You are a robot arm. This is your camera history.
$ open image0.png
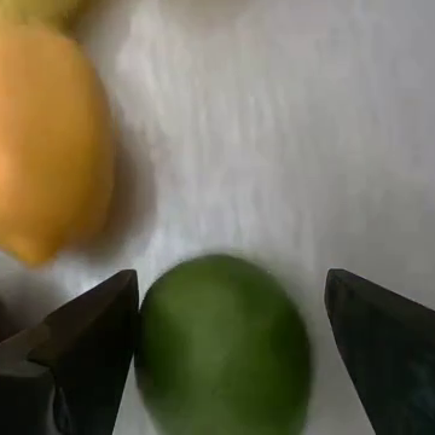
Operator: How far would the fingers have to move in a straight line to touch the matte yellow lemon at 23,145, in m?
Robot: Around 0.067 metres.
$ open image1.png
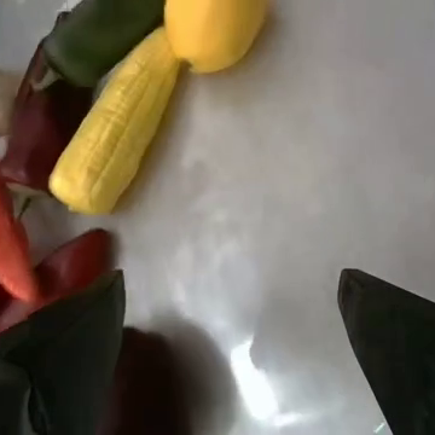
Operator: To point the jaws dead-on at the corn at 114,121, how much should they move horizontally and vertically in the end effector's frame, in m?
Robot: 0.054 metres to the left, then 0.034 metres up.
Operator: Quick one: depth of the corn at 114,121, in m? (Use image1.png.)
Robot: Around 0.208 metres.
